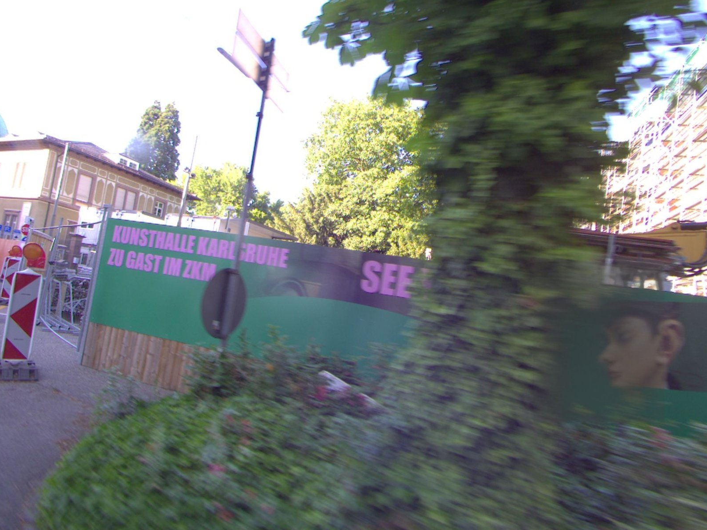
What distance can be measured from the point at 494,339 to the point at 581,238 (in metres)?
0.75

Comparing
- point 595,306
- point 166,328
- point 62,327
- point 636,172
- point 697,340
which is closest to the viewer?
point 595,306

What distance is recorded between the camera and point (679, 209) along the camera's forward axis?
27.3m

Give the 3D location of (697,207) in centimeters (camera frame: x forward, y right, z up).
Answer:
(2661, 1993, 318)

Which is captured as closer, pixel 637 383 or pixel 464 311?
pixel 464 311

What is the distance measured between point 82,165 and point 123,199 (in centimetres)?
481

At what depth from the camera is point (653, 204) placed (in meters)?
1.87

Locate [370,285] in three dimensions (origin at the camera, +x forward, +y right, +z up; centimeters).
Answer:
(511, 19, -23)

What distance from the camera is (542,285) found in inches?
77.9

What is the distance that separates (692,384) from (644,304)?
0.81 metres

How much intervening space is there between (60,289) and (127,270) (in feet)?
15.6

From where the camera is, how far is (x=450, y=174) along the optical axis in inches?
87.1

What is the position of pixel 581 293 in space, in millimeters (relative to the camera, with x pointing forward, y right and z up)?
(1939, 980, -121)

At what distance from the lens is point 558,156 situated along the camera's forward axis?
1995 millimetres

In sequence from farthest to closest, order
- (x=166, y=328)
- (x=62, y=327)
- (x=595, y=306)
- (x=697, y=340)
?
(x=62, y=327)
(x=166, y=328)
(x=697, y=340)
(x=595, y=306)

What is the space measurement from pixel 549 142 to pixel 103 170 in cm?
4421

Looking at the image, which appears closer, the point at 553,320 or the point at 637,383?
the point at 553,320

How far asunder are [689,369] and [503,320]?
137 inches

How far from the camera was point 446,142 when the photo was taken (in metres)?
2.12

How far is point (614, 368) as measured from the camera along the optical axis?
447 centimetres

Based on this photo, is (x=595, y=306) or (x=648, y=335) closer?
(x=595, y=306)

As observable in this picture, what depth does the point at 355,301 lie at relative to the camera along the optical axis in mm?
5107

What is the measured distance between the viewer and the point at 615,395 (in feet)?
14.5
